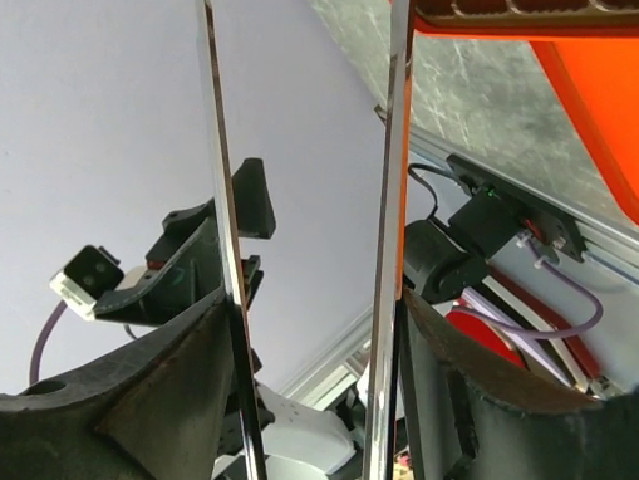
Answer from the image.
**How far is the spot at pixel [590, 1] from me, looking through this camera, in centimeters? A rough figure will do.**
Roughly 16 cm

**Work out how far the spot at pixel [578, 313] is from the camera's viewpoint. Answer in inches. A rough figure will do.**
Roughly 25 in

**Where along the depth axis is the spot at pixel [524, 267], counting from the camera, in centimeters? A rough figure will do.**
Roughly 71 cm

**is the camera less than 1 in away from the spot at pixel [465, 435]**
No

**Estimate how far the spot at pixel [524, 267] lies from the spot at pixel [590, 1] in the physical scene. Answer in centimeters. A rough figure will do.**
Roughly 61 cm

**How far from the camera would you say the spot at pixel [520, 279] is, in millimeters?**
Roughly 778 mm

